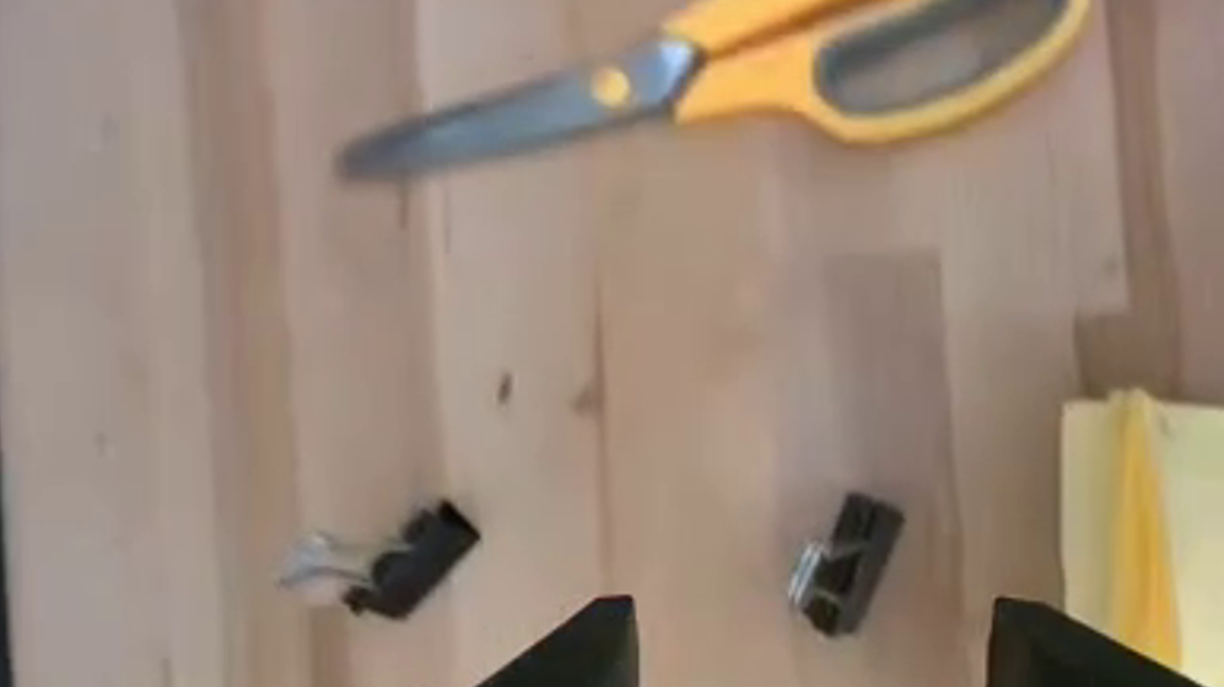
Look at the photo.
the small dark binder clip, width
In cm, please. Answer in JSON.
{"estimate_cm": 2.0}
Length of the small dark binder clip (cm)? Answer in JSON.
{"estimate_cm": 3.5}
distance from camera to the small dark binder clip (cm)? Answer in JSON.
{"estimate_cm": 25.9}
